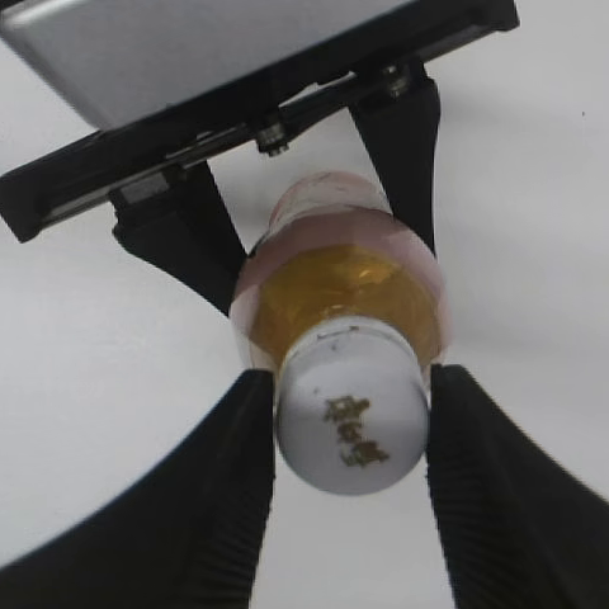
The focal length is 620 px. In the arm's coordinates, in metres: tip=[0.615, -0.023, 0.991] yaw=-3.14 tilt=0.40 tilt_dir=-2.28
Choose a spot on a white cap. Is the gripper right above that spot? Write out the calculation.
White cap: pixel (353, 423)
Spot straight below the gripper: (356, 412)
Offset right in the picture ≈ -0.003 m
Offset up in the picture ≈ 0.001 m
Picture right, in the arm's axes = (cos(yaw), sin(yaw)) = (cos(-3.14), sin(-3.14)) = (-1.000, -0.002)
Picture up, in the arm's axes = (-sin(yaw), cos(yaw)) = (0.002, -1.000)
Move = offset right × picture right + offset up × picture up = -0.003 × (-1.000, -0.002) + 0.001 × (0.002, -1.000) = (0.003, -0.001) m
Goal = tip + move = (0.615, -0.023) + (0.003, -0.001) = (0.618, -0.024) m
Distance to move = √(0.003² + (-0.001)²) = 0.003 m
Lined up (within 0.02 m)? 0.003 < 0.02, so yes
